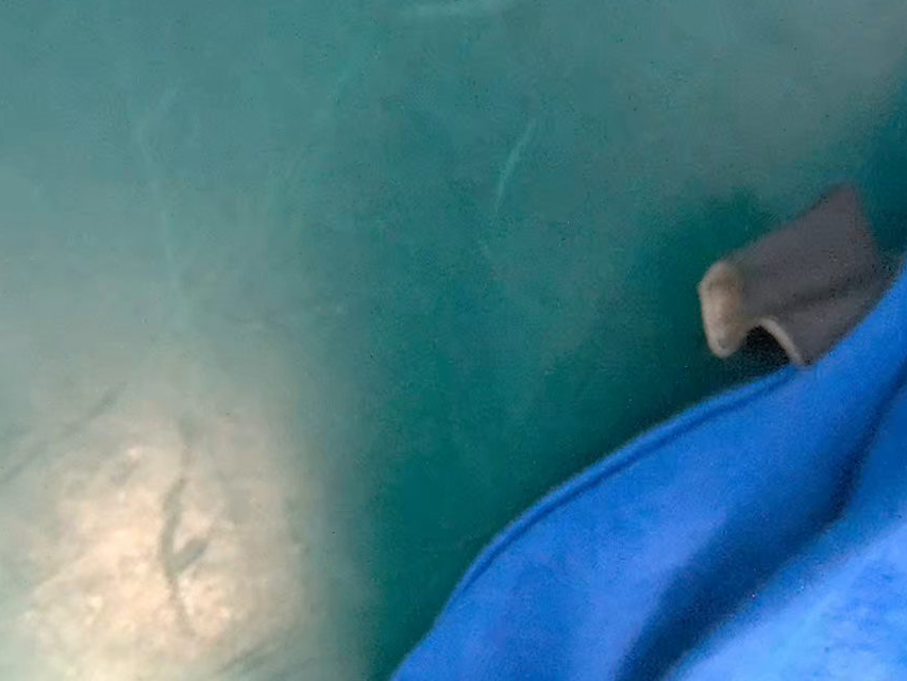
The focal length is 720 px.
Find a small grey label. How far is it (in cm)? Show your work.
Pixel: (791, 288)
Endpoints: (708, 345), (877, 243)
Size in the image = sqrt((877 - 708)^2 + (345 - 243)^2) = 197 px
Physical size: about 2.1 cm
Depth = focal length * physical size / size in the image = 720 * 2.1 / 197 = 7.7 cm
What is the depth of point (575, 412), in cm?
8.7
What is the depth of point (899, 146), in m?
0.08
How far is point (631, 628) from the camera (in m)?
0.09
